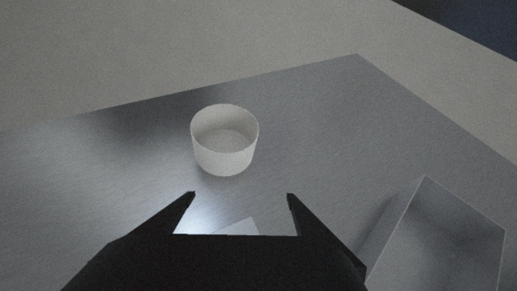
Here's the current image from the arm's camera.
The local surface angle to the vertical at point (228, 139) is 90°.
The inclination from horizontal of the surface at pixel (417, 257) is 0°.
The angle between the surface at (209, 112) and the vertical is 1°.
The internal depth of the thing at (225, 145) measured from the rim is 7.5 cm.
